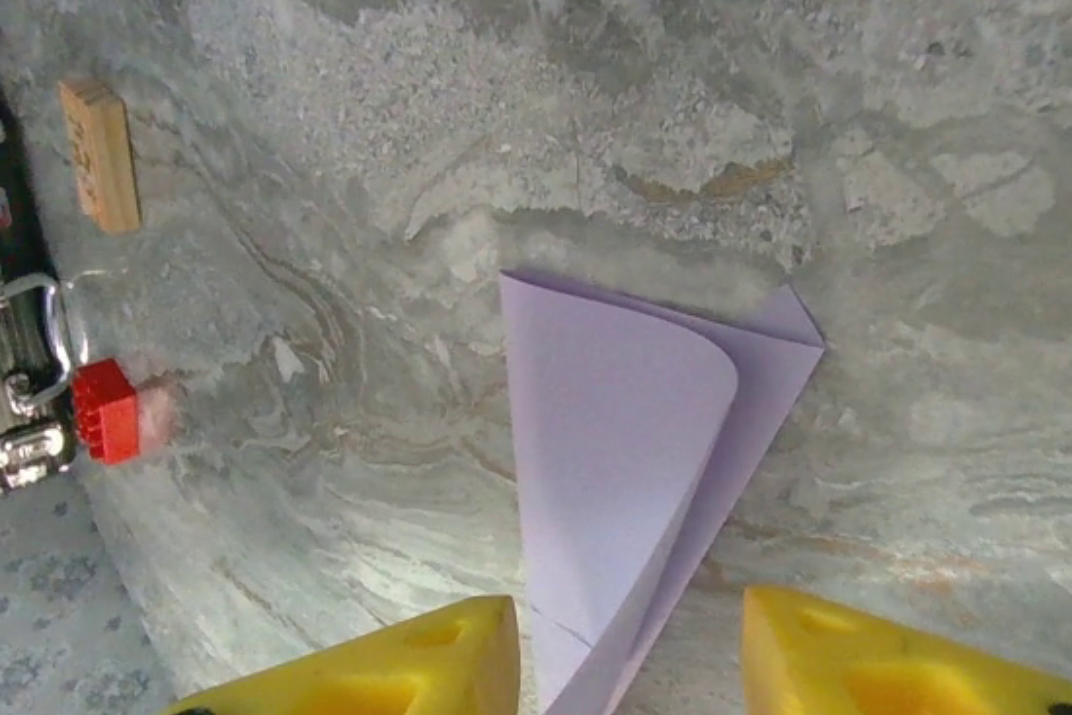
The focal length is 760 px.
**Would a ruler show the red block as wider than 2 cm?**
Yes.

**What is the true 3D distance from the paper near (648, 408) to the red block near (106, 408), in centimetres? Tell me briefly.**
Roughly 40.6 cm.

